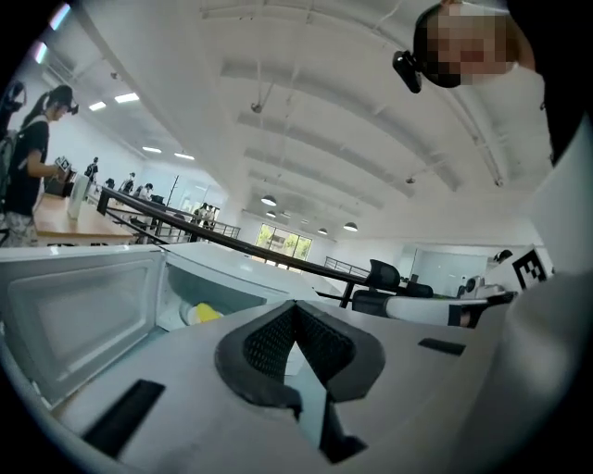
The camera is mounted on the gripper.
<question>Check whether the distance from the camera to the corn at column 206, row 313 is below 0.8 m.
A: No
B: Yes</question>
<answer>B: Yes</answer>
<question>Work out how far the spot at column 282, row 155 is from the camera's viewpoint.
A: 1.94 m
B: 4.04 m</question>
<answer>B: 4.04 m</answer>
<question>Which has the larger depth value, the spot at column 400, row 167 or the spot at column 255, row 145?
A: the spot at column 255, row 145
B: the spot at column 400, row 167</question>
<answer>A: the spot at column 255, row 145</answer>
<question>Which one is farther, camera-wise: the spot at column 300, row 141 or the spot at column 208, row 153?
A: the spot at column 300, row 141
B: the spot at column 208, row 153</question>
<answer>A: the spot at column 300, row 141</answer>
